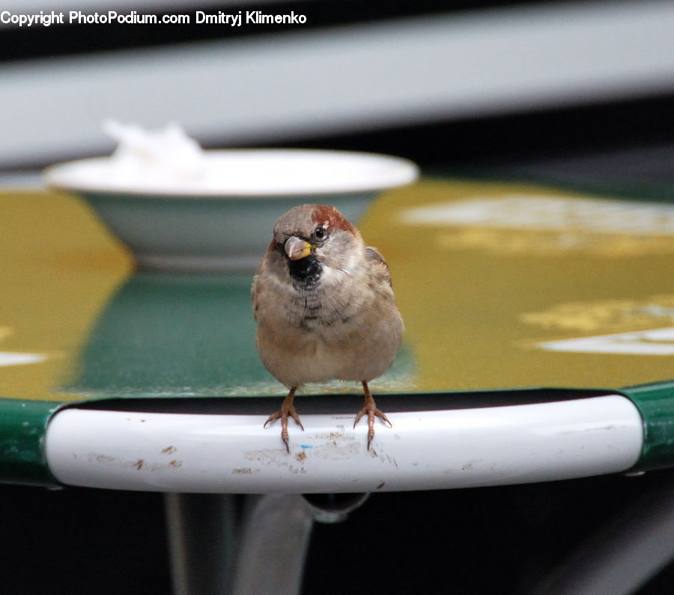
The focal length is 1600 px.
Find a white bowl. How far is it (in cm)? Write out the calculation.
Position in the image: (221, 200)
Edge pixels: (50, 185), (416, 176)
Size in pixels = √((416 - 50)² + (185 - 176)²) = 366 px
True size ≈ 20.9 cm
Depth = focal length · true size / size in pixels = 1600 · 20.9 / 366 = 91.4 cm
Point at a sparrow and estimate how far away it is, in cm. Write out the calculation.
Position in the image: (323, 308)
Edge pixels: (309, 204), (368, 449)
Size in pixels = √((368 - 309)² + (449 - 204)²) = 252 px
True size ≈ 10.5 cm
Depth = focal length · true size / size in pixels = 1600 · 10.5 / 252 = 66.7 cm
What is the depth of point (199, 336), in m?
0.79
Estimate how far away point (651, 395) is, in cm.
65.6
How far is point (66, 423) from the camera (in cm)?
63.2
